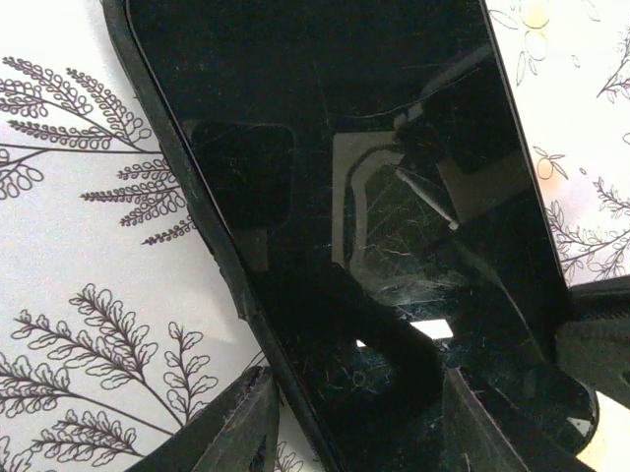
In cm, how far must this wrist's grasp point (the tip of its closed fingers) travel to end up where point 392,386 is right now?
0.8

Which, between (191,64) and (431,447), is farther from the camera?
(431,447)

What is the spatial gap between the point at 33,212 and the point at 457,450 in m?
0.09

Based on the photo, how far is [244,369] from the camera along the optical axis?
0.321 ft

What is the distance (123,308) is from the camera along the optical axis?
0.292 ft

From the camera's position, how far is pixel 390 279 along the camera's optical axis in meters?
0.10

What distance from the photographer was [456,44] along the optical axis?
93mm

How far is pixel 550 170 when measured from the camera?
0.12m

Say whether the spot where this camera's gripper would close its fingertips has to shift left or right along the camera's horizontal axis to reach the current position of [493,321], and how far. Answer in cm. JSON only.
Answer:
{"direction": "right", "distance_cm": 3.5}

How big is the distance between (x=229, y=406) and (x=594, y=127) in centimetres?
13.5

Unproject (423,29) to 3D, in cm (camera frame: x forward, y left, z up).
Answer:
(9.0, -2.4, 4.5)

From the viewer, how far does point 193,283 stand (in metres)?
0.09

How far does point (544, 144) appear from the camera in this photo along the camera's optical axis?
0.403ft

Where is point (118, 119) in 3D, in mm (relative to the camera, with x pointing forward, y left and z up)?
(86, 38, 23)

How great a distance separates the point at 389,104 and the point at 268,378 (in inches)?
2.47

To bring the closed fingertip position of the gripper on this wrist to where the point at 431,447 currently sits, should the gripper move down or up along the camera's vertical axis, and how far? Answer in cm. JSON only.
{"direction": "down", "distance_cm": 1.9}

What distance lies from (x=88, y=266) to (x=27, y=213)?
14 mm

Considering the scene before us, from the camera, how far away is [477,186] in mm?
99

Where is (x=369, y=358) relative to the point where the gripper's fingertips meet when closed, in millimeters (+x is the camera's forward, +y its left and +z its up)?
(1, -2, 7)

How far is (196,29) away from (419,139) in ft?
0.16

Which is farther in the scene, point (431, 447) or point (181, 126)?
point (431, 447)

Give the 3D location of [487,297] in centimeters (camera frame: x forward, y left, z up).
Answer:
(10.3, -4.3, -1.5)

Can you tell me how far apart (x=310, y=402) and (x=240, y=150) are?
0.179 ft

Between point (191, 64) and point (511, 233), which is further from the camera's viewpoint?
point (511, 233)

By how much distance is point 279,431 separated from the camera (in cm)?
10.1
